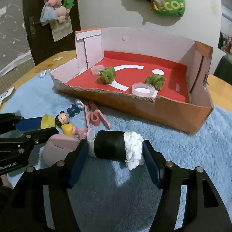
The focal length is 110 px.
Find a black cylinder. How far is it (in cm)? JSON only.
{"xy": [109, 146], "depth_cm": 11.2}
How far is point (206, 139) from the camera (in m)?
0.122
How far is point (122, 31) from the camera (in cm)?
24.8
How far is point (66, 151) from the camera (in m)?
0.105
